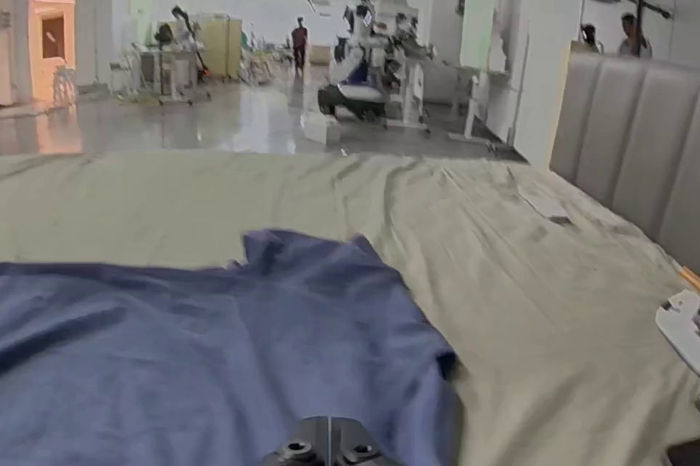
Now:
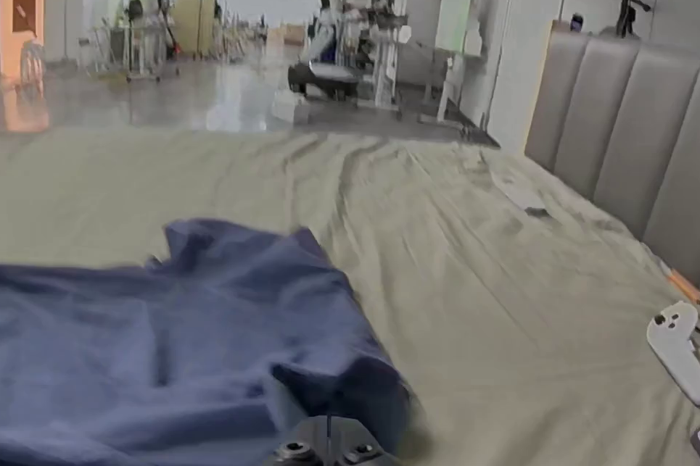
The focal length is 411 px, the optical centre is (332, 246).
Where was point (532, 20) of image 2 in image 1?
[553, 36]
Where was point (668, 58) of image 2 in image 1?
[674, 73]
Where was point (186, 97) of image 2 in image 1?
[217, 120]
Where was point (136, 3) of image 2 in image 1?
[165, 28]
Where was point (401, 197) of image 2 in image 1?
[439, 210]
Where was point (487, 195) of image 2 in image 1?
[515, 206]
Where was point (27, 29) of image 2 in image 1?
[58, 54]
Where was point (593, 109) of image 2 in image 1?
[608, 124]
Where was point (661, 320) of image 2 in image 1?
[668, 306]
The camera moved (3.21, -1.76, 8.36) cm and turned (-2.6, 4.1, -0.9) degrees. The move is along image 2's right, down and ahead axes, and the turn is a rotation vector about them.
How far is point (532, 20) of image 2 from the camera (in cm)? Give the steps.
Match in image 1: (553, 36)
Lens distortion: too large to triangulate
Depth ≈ 236.1 cm
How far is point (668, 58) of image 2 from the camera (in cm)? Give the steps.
Match in image 1: (674, 73)
Lens distortion: too large to triangulate
Depth ≈ 50.7 cm
